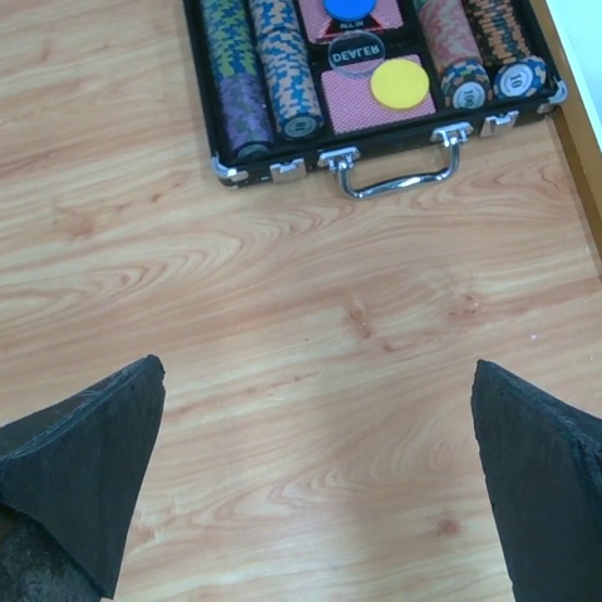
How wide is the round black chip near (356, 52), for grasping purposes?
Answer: Around 5.0 centimeters across.
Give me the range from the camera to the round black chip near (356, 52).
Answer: Estimated at 48.0 centimeters.
